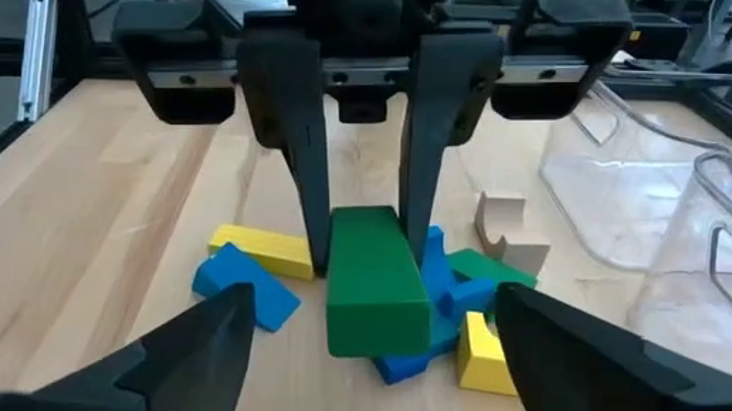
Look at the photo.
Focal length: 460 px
**Question:** If you reflected this image in a mirror held along its bottom edge, would the reflection show the blue block at (230, 268) to the left or right of the green block at (378, 302)?
[A] right
[B] left
**Answer:** B

**Question:** Reading the picture downward from its upper edge, which comes last, the green block at (378, 302) or the yellow block at (485, 376)?
[A] the yellow block
[B] the green block
**Answer:** A

**Question:** Should a rope on the yellow block at (485, 376) be pulled rightwards to centre it in the frame?
[A] yes
[B] no
**Answer:** B

**Question:** If arms enter from the left and right edges of the photo and the nearer arm always does the grasp, should the right arm take the blue block at (230, 268)?
[A] yes
[B] no
**Answer:** B

